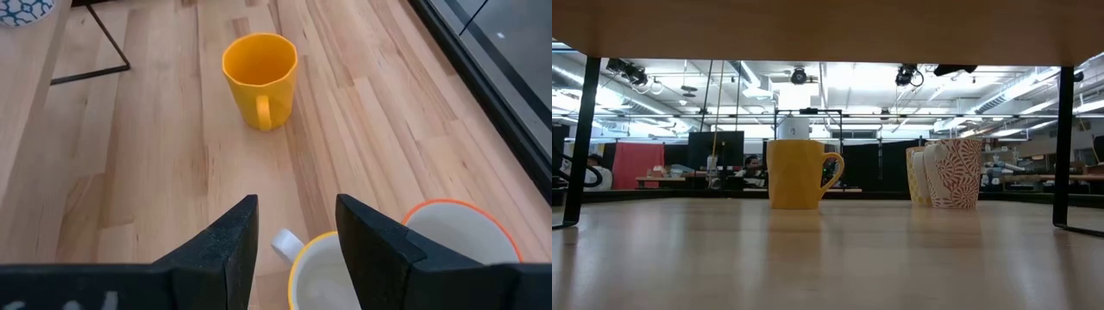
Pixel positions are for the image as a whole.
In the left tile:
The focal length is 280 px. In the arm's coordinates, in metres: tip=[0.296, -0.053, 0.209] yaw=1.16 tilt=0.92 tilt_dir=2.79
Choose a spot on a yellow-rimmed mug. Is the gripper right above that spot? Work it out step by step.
Yellow-rimmed mug: pixel (323, 280)
Going straight down, the gripper lands at: (299, 263)
Error right in the image ≈ 0.026 m
Error up in the image ≈ 0.003 m
Image right, in the arm's axes = (cos(yaw), sin(yaw)) = (cos(1.16), sin(1.16)) = (0.399, 0.917)
Image up, in the arm's axes = (-sin(yaw), cos(yaw)) = (-0.917, 0.399)
Move = error right · image right + error up · image up = 0.026 · (0.399, 0.917) + 0.003 · (-0.917, 0.399) = (0.008, 0.025) m
Target = tip + move = (0.296, -0.053) + (0.008, 0.025) = (0.304, -0.028) m
Length of the move = √(0.008² + 0.025²) = 0.026 m
Lined up (within 0.02 m)? 0.026 ≥ 0.02, so no
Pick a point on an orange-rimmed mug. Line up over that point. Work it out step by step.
Orange-rimmed mug: pixel (461, 237)
Going straight down, the gripper lands at: (299, 263)
Error right in the image ≈ 0.139 m
Error up in the image ≈ 0.024 m
Image right, in the arm's axes = (cos(yaw), sin(yaw)) = (cos(1.16), sin(1.16)) = (0.399, 0.917)
Image up, in the arm's axes = (-sin(yaw), cos(yaw)) = (-0.917, 0.399)
Move = error right · image right + error up · image up = 0.139 · (0.399, 0.917) + 0.024 · (-0.917, 0.399) = (0.033, 0.137) m
Target = tip + move = (0.296, -0.053) + (0.033, 0.137) = (0.329, 0.084) m
Length of the move = √(0.033² + 0.137²) = 0.141 m
Lined up to begin with (within 0.02 m)? 0.141 ≥ 0.02, so no
